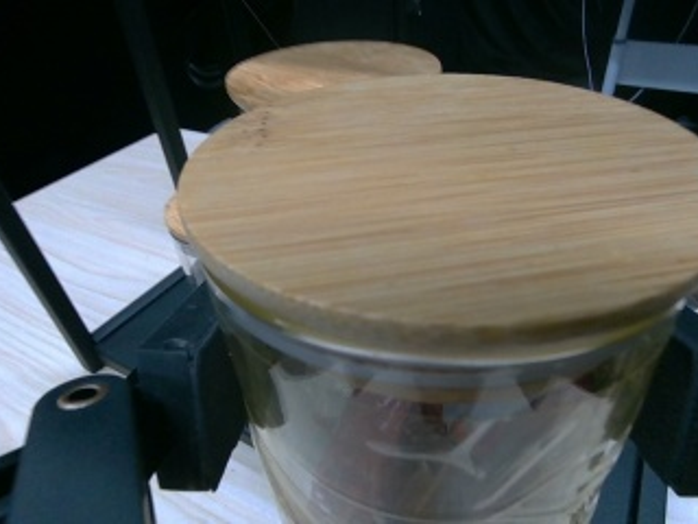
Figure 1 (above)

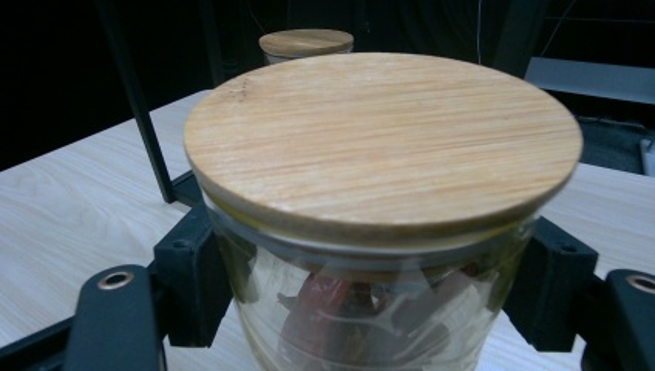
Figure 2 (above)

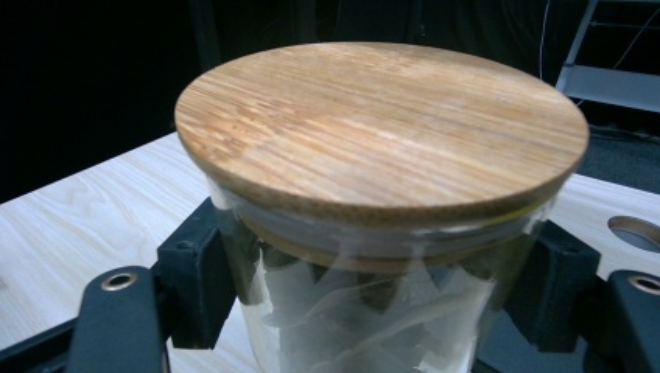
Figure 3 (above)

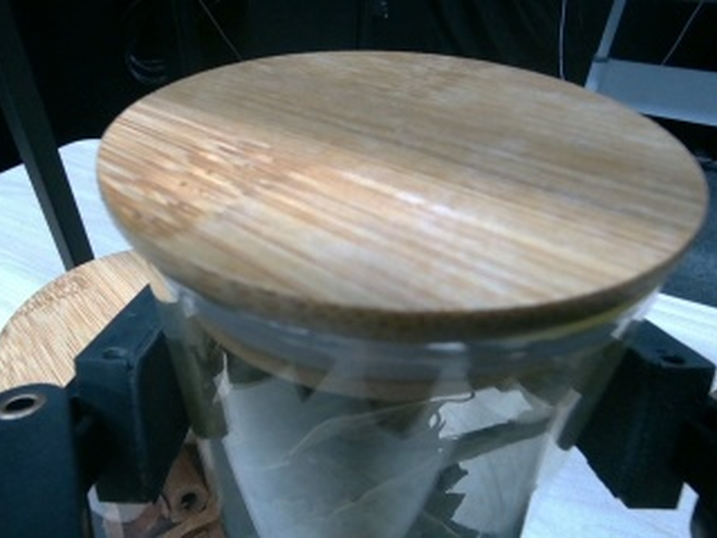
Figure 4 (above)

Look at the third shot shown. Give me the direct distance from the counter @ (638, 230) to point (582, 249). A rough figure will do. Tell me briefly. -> Straight line: 0.35 metres.
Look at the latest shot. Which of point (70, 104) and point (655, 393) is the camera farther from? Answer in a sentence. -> Point (70, 104) is deeper.
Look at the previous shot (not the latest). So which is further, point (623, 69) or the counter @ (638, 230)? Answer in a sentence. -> My answer is point (623, 69).
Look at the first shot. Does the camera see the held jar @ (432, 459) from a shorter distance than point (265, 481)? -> yes
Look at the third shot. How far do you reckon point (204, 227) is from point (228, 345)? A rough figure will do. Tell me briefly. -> About 0.18 metres.
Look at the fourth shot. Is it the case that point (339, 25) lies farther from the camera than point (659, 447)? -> yes
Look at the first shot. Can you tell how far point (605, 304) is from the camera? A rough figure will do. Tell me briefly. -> Approximately 0.04 metres.
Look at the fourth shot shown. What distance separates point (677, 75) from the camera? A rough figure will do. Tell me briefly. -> About 1.53 metres from the camera.
